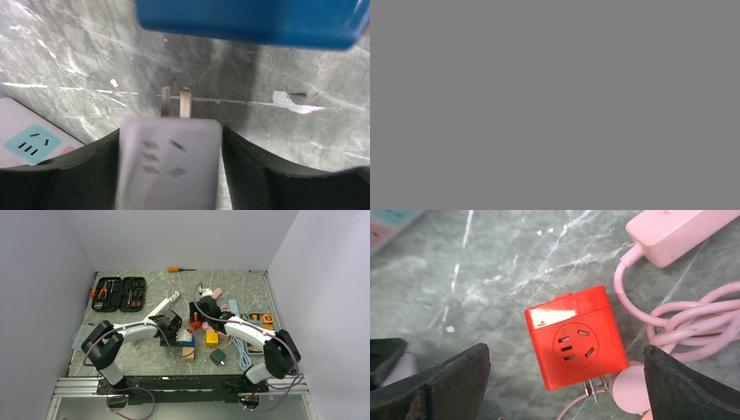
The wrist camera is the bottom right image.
> Tell me which of the red cube located at (576,344) and the table located at (555,239) is more distant from the lens.
Depth comparison of the red cube located at (576,344) and the table located at (555,239): the farther is the table.
> Seen from the camera, which is farther off, pixel (637,257) or pixel (421,350)?
For pixel (637,257) versus pixel (421,350), the deeper object is pixel (421,350).
> depth of pixel (635,391)
In cm, please.
The range from the camera to pixel (635,391) is 21.4 centimetres.
> Is distance camera to pixel (476,335) smaller than 12 centimetres?
no
> Where along the depth axis is pixel (602,269), counting from the camera? In cm, please.
The camera depth at pixel (602,269) is 25.6 centimetres.
> quick q: pixel (709,302) farther from cam than pixel (557,223)?
no
> If I drew a straight line from the table located at (555,239) to the red cube located at (576,344), how long would it be? In cm, please.
Taking depth into account, the table located at (555,239) and the red cube located at (576,344) are 11.1 centimetres apart.
